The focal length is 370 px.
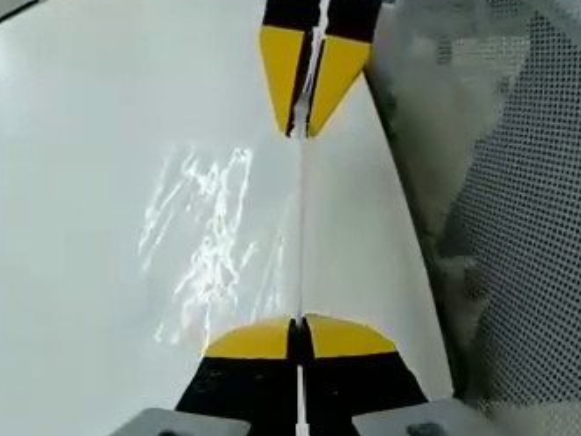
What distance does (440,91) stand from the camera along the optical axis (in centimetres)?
26.6

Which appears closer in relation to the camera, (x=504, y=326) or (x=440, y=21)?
(x=504, y=326)

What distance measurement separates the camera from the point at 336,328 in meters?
0.10

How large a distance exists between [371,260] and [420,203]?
70 mm

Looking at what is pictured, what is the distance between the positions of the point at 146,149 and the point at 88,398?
23.3cm

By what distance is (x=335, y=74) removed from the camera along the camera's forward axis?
0.509 ft

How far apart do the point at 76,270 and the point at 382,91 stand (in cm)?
32.1

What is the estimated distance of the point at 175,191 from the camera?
1.000ft

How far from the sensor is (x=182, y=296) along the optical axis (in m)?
0.26

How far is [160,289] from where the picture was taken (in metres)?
0.26

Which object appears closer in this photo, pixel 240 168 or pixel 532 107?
pixel 532 107

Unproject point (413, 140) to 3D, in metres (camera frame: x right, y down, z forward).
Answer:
(0.104, -0.062, 0.294)

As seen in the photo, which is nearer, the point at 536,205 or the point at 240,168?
the point at 536,205

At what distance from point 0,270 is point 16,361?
0.335 ft

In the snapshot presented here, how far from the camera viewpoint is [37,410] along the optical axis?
22.1cm

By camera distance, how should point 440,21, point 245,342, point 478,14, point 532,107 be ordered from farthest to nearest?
1. point 440,21
2. point 478,14
3. point 532,107
4. point 245,342

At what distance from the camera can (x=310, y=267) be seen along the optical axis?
0.837 feet

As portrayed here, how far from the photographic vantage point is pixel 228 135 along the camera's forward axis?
326 mm

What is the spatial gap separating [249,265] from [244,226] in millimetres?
32

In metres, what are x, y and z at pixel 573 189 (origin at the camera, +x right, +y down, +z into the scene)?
(0.159, -0.007, 0.165)

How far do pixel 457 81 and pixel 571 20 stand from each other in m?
0.11

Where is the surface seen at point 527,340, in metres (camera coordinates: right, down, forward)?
(0.142, 0.082, 0.185)

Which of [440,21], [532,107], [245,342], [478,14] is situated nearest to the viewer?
[245,342]
